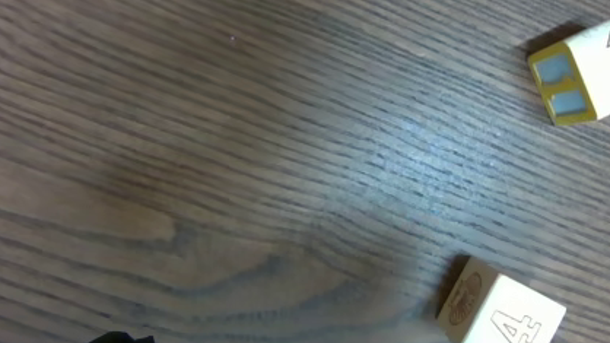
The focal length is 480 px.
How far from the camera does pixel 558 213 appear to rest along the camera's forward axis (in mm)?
182

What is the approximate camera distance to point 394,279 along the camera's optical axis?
18.2 cm

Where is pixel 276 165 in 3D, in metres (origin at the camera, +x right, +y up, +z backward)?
(-0.010, 0.002, -0.181)

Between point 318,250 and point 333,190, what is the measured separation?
0.02 metres

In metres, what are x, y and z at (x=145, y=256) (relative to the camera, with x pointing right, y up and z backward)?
(-0.058, -0.031, -0.182)

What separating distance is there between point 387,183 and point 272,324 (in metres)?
0.07

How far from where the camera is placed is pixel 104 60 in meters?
0.18

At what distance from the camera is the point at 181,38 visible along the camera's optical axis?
18.1 centimetres

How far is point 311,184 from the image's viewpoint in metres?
0.18

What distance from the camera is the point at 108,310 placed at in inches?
7.18

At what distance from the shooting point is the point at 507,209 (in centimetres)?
18.2

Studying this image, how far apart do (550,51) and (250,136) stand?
11.4cm

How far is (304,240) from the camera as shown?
0.18 meters

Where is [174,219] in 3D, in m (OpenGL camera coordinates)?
(-0.047, -0.018, -0.182)

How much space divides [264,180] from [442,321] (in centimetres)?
8.7

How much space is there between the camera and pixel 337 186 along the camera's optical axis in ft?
0.60

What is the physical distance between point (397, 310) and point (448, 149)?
2.62 inches

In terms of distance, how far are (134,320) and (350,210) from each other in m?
0.09
